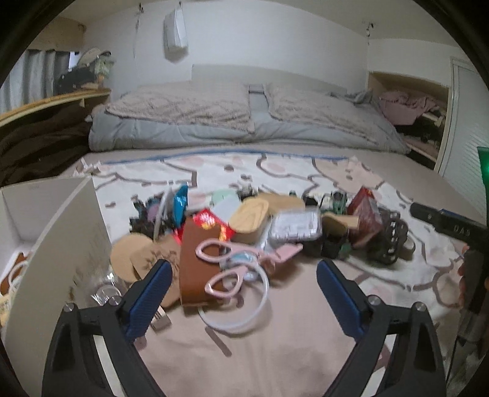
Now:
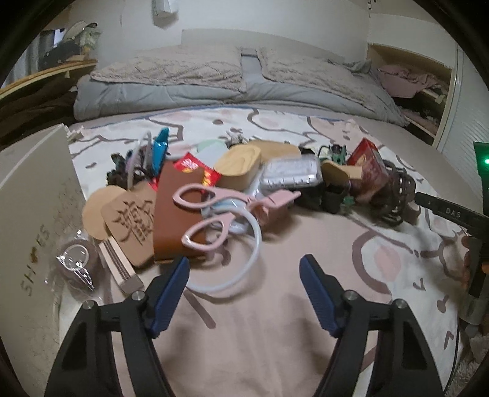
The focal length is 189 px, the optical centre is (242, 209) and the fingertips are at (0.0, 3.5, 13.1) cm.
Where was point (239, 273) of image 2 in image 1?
[251, 314]
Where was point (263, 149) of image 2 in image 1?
[271, 201]
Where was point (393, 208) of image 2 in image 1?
[388, 249]
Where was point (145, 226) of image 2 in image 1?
[171, 274]
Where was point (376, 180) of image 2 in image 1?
[371, 228]
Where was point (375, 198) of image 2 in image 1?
[370, 243]
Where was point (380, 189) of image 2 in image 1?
[375, 235]
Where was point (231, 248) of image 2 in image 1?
[244, 293]
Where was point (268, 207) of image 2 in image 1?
[274, 262]
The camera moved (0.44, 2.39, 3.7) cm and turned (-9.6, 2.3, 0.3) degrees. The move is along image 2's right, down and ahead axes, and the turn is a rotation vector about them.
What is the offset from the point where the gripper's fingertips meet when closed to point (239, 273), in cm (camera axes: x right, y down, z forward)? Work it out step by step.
Match in image 1: (251, 314)
Lens distortion: too large to triangulate
Depth by eye ≈ 13.7 cm
Right of the camera ≈ -0.3 cm
Down from the camera ≈ 4.8 cm
From the fingertips = (right, down, depth) - fingertips = (-0.3, 4.8, 13.7) - (0.0, 3.5, 13.1) = (-0.3, 1.3, 0.6) cm
Would closing now pinch that exact spot? maybe
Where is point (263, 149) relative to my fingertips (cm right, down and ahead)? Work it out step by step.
Match in image 1: (271, 201)
Lens distortion: too large to triangulate
Depth by eye ≈ 25.9 cm
Right of the camera ≈ 2.9 cm
Down from the camera ≈ -8.7 cm
From the fingertips = (right, down, depth) - fingertips = (2.9, -8.7, 25.9) - (0.0, 3.5, 13.1) = (2.9, -12.2, 12.8) cm
Would closing now pinch that exact spot? no
